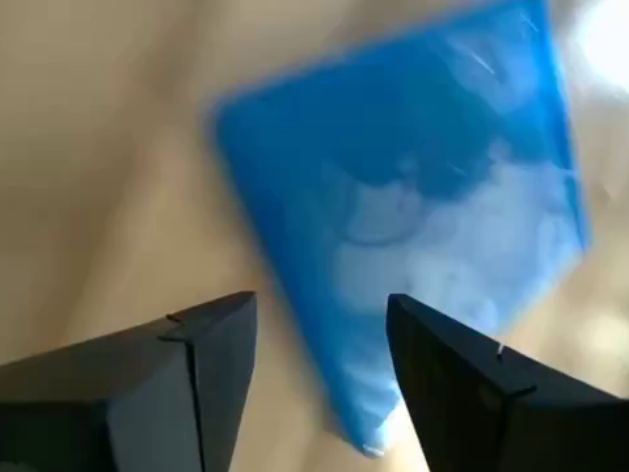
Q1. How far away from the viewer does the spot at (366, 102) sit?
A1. Approx. 166 millimeters.

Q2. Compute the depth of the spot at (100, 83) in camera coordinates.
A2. Approx. 118 millimeters.

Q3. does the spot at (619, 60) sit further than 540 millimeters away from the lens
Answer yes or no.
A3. No.

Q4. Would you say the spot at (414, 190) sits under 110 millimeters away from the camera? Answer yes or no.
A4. No.

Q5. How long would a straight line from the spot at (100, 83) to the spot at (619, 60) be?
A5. Approx. 301 millimeters.

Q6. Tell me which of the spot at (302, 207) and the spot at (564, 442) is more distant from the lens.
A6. The spot at (302, 207).

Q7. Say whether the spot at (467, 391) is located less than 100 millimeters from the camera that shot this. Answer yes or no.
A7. Yes.

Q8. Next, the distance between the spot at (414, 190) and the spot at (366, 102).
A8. Approx. 43 millimeters.

